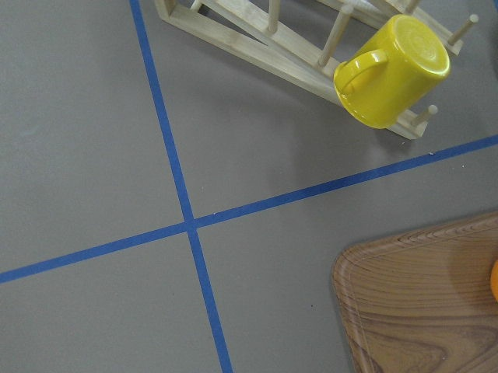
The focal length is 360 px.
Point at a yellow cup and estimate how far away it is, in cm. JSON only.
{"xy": [403, 61], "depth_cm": 27.5}
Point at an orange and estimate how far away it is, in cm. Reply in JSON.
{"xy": [495, 267], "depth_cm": 34.4}
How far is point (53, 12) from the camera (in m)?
0.41
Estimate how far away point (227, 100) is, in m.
0.39
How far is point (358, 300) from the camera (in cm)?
35.2
